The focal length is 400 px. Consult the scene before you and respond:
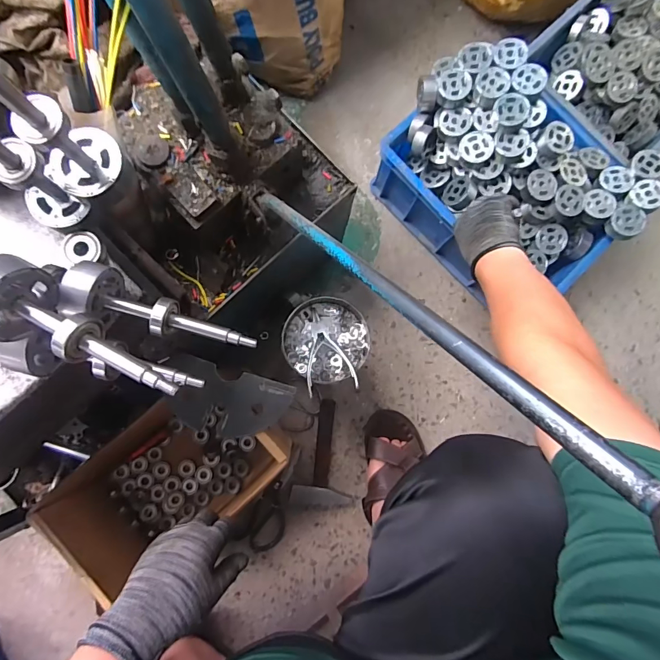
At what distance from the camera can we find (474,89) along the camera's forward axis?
2.133ft

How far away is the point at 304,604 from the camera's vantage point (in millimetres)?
721

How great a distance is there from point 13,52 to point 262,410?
1.613 ft

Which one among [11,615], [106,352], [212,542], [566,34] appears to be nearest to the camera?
[106,352]

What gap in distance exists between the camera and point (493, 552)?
254 mm

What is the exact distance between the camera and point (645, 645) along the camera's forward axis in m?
0.176

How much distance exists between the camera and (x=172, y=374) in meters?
0.295

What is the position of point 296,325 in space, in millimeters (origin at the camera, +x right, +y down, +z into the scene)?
(-52, -5, 605)

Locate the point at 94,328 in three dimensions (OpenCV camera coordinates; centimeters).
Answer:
(-15.0, -0.1, 25.1)

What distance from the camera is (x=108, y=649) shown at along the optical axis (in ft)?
1.075

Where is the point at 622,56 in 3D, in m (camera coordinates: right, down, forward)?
(0.518, -0.484, 0.729)

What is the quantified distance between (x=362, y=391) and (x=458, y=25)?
83.4 centimetres

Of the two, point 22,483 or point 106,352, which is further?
point 22,483

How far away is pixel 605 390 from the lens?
329 mm

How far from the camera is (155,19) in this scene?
27.9 cm

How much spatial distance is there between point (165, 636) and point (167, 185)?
0.446 metres

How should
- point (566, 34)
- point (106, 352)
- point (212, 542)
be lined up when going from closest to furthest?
point (106, 352), point (212, 542), point (566, 34)

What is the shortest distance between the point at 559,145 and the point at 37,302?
2.430ft

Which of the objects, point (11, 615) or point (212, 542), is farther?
point (11, 615)

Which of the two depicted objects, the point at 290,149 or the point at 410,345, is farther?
the point at 410,345

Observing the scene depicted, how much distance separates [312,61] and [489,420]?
2.571 ft

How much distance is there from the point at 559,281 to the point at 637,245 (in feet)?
1.077

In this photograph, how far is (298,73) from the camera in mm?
799
